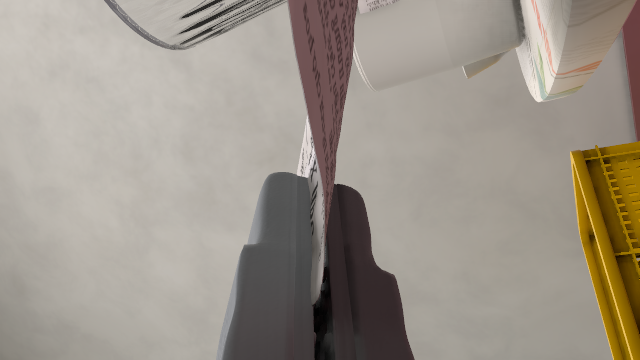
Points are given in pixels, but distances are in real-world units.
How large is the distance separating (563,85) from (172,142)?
4.396 ft

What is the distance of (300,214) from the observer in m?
0.11

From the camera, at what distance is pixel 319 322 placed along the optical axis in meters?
0.09

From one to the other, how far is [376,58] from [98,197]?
1479mm

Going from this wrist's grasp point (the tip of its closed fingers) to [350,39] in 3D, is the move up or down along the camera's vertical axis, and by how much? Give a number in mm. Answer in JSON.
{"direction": "up", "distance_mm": 22}

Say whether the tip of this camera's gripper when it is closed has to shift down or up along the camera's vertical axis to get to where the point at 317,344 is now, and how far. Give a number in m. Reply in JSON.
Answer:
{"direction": "down", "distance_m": 0.028}

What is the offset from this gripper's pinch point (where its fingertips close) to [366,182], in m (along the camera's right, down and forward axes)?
(0.127, 0.006, 1.227)

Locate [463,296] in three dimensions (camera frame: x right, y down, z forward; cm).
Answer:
(39.9, 32.4, 144.7)

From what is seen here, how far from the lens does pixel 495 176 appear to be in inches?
50.25

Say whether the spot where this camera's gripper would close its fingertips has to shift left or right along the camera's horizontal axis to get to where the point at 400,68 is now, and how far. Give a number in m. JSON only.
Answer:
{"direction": "right", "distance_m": 0.060}

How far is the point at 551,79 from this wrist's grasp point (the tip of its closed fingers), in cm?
14.8

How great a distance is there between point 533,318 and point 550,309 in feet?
0.17

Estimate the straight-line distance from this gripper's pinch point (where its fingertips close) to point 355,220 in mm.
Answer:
38

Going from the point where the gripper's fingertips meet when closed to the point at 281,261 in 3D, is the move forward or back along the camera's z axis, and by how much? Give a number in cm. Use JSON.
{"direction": "back", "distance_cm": 5.5}

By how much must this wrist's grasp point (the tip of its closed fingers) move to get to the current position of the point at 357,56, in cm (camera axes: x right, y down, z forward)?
(3.0, -8.6, 21.5)

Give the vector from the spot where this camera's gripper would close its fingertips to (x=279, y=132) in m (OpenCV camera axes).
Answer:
(-0.103, -0.126, 1.230)

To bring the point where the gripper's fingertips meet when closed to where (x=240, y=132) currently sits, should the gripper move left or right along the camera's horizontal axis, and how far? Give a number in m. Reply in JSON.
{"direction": "left", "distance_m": 0.211}

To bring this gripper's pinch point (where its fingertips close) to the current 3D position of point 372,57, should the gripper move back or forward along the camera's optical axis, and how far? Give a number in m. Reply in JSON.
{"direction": "forward", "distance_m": 0.214}

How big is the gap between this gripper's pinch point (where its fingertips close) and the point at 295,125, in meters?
1.22

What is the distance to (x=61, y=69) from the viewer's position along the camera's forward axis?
4.810 ft
